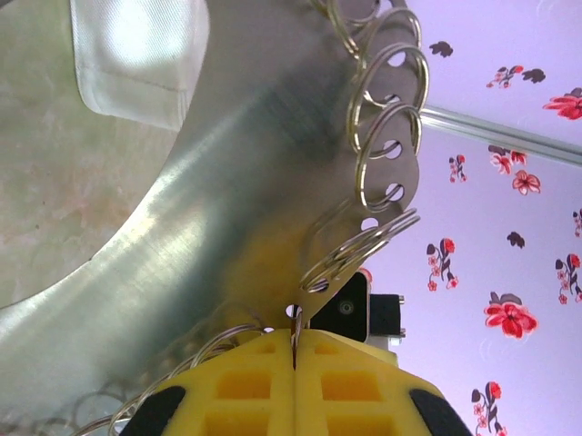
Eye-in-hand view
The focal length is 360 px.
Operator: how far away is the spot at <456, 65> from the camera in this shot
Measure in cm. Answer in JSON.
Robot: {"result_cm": 65.0}
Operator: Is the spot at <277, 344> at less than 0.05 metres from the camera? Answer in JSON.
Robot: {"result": false}
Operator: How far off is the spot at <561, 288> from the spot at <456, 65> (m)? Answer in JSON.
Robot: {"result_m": 0.517}
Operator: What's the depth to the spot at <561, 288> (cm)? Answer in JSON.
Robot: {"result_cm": 75.0}
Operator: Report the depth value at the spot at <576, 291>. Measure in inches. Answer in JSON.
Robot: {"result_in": 29.6}
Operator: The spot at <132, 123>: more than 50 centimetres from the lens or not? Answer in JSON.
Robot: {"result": false}
